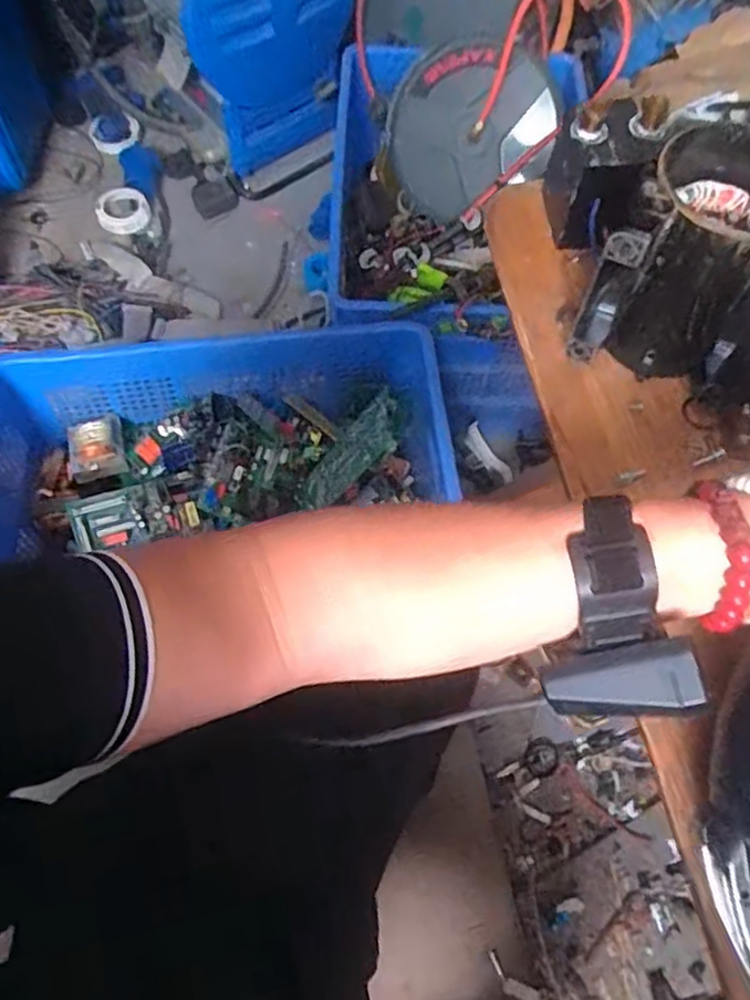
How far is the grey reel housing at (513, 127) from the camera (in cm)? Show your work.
Opposite edges: (399, 187), (540, 56)
Physical span ≈ 35.3 cm
Span in pixels = √((540 − 399)² + (187 − 56)²) = 192 px
Focal length ≈ 700 px
Distance = focal length × physical span ÷ span in pixels = 700 × 35.3 ÷ 192 = 128.7 cm
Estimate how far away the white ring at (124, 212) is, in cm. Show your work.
Opposite edges: (94, 211), (152, 211)
Physical span ≈ 12.1 cm
Span in pixels = 152 − 94 = 58 px
Distance = focal length × physical span ÷ span in pixels = 700 × 12.1 ÷ 58 = 146.0 cm
